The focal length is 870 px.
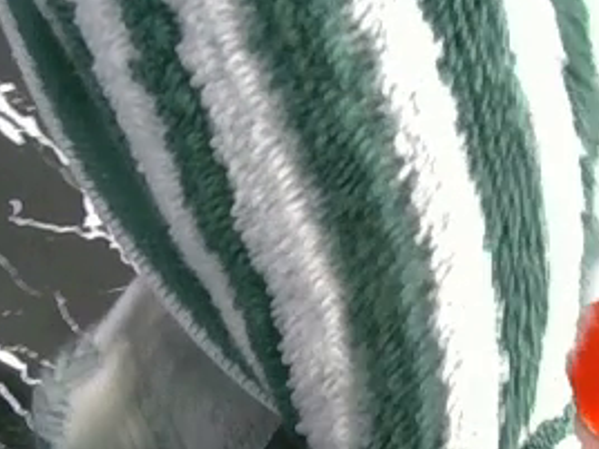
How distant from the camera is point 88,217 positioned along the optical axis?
444 millimetres

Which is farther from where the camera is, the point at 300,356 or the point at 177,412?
the point at 177,412

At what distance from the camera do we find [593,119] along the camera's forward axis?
0.325ft

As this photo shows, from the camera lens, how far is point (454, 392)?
9.9cm

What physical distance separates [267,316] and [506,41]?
3.9 cm

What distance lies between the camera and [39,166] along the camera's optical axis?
0.434m

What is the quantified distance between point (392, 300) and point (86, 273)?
349mm

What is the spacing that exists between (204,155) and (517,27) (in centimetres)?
3.5

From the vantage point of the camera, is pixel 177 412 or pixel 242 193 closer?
pixel 242 193

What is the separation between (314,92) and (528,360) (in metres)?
0.042

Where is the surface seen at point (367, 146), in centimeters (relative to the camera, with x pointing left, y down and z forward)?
(-0.7, -0.8, 9.0)

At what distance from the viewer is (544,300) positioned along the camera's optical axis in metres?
0.101

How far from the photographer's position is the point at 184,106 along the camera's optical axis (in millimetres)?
91

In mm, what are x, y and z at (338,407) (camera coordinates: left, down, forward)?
(-5, 21, 101)

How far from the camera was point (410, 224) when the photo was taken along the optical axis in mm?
93

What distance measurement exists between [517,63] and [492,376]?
0.036 meters

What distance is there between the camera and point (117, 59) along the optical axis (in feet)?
0.300

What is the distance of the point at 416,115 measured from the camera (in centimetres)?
9.0

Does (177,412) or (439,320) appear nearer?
(439,320)

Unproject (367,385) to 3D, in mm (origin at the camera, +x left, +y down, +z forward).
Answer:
(-8, 19, 99)
